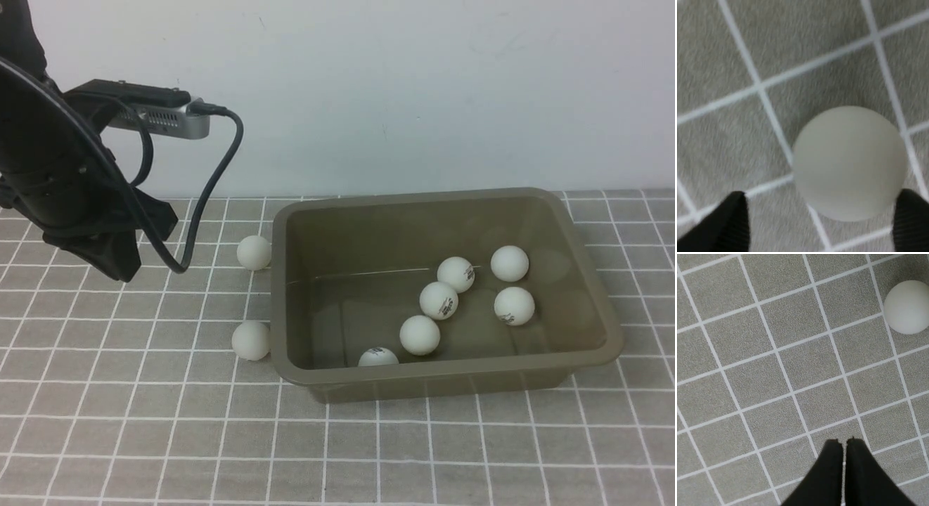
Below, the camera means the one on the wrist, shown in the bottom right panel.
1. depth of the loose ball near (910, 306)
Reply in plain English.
The estimated depth of the loose ball near (910, 306) from the camera is 22.6 cm.
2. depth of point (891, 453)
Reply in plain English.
The estimated depth of point (891, 453) from the camera is 28.4 cm.
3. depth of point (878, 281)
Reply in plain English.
The estimated depth of point (878, 281) from the camera is 25.4 cm.
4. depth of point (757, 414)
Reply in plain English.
The estimated depth of point (757, 414) from the camera is 28.1 cm.
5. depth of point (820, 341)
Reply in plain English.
The estimated depth of point (820, 341) from the camera is 26.5 cm.
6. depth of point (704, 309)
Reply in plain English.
The estimated depth of point (704, 309) from the camera is 26.4 cm.
